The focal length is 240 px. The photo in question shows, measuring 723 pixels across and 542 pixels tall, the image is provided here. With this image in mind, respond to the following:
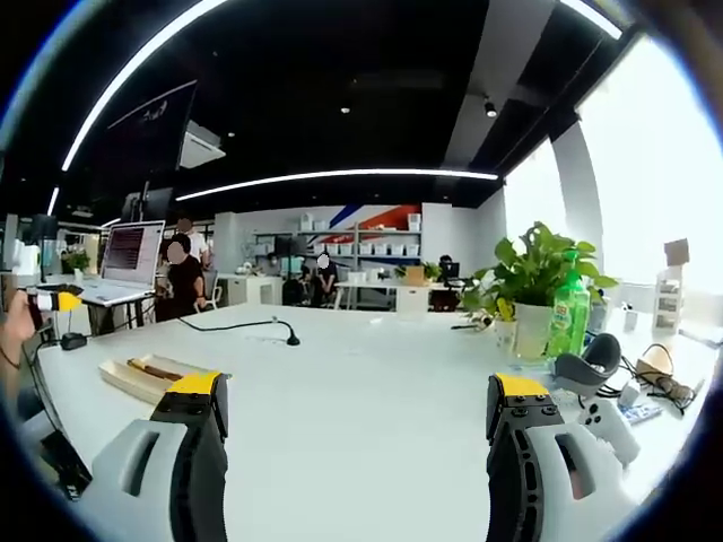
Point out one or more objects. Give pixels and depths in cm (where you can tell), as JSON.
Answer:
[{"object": "potted plant", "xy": [532, 281], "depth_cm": 50.3}, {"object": "green bottle", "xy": [569, 316]}, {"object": "cutlery case", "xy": [142, 379]}]

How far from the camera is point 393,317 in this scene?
1.016 m

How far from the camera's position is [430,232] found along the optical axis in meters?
4.738

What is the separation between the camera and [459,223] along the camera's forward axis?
15.373 feet

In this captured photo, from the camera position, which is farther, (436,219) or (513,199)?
(436,219)

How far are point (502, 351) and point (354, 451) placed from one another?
489 millimetres

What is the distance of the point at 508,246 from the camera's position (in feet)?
2.003

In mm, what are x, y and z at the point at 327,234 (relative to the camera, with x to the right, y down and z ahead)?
(-672, -753, 5079)

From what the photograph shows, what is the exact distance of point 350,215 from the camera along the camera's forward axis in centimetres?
506.8

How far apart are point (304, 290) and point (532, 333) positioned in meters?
4.003

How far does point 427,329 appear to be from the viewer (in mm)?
806

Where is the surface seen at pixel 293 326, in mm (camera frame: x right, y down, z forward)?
(-228, 202, 801)

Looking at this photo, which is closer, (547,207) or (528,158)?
(547,207)

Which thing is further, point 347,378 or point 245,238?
point 245,238

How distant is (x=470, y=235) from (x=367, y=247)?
7.246ft

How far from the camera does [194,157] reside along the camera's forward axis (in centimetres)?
246.7

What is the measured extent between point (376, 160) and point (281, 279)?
102.60 inches

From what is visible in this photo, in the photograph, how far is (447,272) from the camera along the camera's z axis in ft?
10.514
